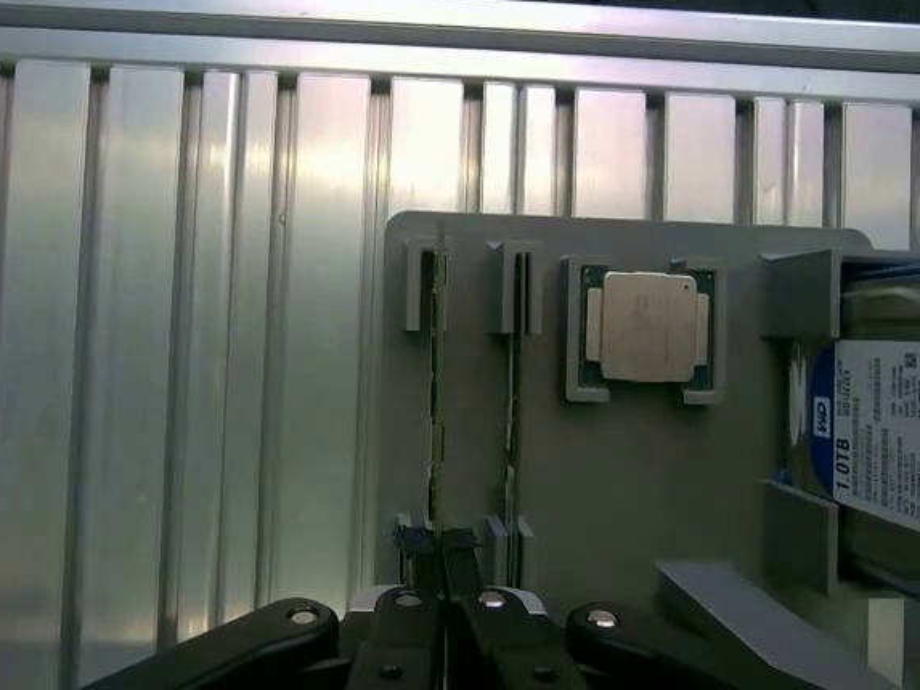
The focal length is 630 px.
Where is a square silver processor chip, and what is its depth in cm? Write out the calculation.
Pixel: (651, 337)
Edge pixels: (649, 381), (653, 272)
Span in pixels = √((653 − 649)² + (381 − 272)²) = 109 px
Actual span ≈ 4.3 cm
Depth = focal length × actual span ÷ span in pixels = 630 × 4.3 ÷ 109 = 24.9 cm
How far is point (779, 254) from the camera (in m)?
0.27
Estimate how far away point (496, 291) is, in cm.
25.0
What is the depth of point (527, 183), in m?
0.27
